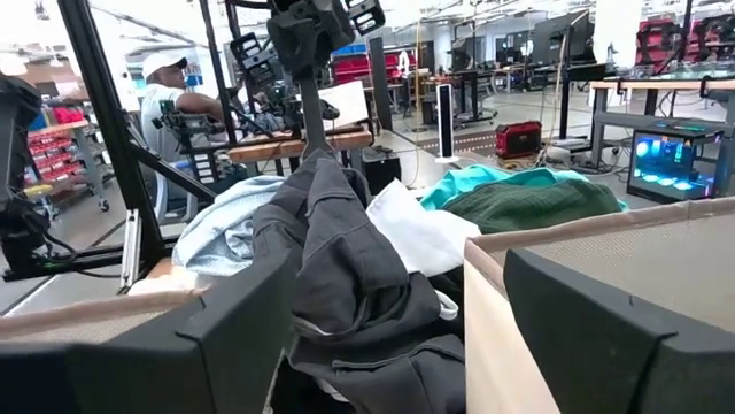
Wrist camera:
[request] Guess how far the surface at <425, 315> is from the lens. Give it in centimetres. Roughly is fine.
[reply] The depth is 33 centimetres.
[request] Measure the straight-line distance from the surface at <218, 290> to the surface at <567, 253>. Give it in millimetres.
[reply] I'd say 208 millimetres.
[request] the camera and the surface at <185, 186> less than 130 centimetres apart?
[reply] yes
